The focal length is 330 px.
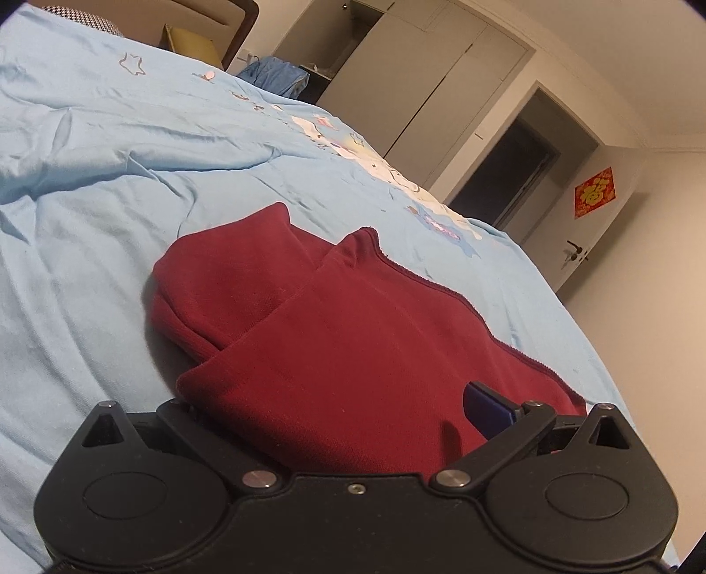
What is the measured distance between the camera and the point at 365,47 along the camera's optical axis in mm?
2332

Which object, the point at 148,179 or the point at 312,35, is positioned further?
the point at 312,35

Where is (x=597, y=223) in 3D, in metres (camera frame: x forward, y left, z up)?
(1.874, -1.729, 0.581)

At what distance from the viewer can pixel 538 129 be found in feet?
10.50

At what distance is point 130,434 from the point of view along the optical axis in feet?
0.22

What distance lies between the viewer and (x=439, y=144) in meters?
2.57

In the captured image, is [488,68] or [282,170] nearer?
[282,170]

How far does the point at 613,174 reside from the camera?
1857mm

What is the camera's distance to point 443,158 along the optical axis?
2.62m

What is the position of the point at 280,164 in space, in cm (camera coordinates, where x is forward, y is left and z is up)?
(42.7, 10.8, 19.6)

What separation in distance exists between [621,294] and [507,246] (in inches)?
48.01

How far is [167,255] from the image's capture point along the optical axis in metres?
0.14

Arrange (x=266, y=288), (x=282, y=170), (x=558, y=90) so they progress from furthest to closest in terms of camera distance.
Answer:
(x=558, y=90)
(x=282, y=170)
(x=266, y=288)

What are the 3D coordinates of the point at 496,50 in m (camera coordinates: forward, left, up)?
(2.097, -1.239, 2.256)

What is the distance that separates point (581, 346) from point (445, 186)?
2.33m

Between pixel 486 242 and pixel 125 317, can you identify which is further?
pixel 486 242

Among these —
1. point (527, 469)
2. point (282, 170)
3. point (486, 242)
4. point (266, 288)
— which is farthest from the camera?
point (486, 242)

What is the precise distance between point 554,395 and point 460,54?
3047mm

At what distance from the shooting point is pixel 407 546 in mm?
44

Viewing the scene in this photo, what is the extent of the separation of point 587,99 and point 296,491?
3.49 m

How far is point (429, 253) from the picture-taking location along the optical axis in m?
0.52

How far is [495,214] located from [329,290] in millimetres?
4589

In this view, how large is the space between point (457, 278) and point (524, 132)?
428.4 cm
